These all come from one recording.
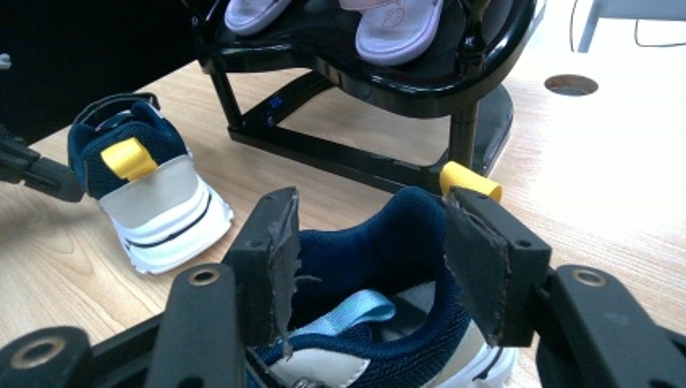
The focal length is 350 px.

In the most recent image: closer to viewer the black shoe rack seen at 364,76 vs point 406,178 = The black shoe rack seen at 364,76
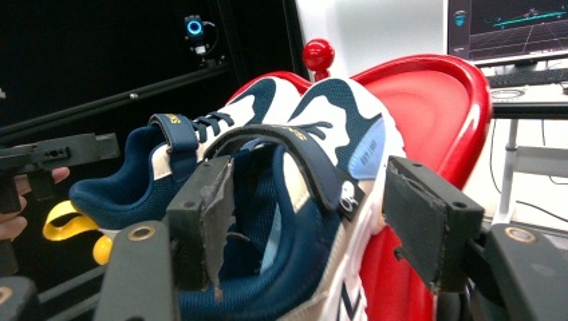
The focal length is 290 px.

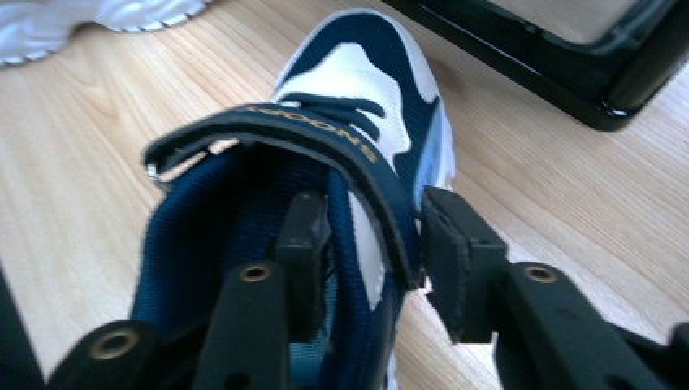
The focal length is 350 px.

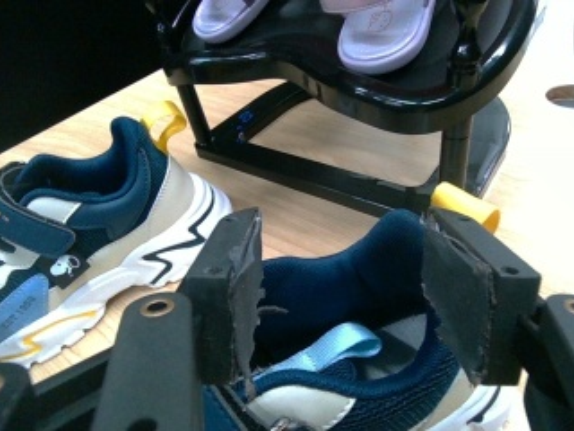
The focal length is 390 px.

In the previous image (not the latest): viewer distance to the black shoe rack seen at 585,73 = 18 centimeters
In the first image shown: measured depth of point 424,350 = 12 centimeters
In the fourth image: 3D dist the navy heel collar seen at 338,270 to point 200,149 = 27 centimeters
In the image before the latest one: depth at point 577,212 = 16 centimeters
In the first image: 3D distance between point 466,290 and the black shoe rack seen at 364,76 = 17 centimeters
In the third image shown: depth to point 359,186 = 8 centimeters
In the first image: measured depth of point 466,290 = 9 centimeters
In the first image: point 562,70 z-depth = 40 centimeters
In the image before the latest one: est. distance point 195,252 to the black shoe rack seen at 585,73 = 20 centimeters
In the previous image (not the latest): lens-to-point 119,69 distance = 25 centimeters
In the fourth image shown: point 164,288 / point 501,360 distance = 24 centimeters
